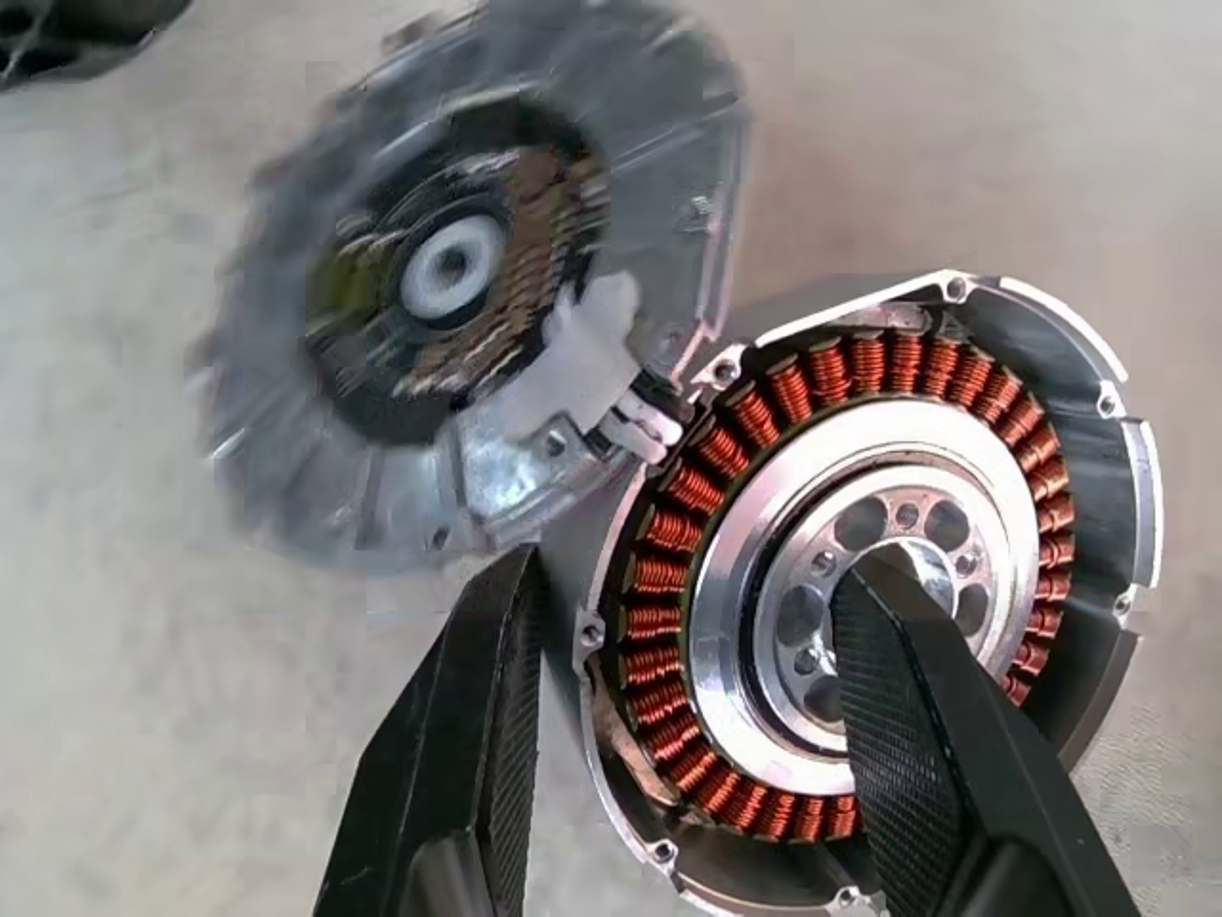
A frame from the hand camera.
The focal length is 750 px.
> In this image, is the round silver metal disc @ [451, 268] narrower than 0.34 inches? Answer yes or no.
No
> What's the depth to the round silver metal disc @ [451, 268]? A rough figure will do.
5 inches
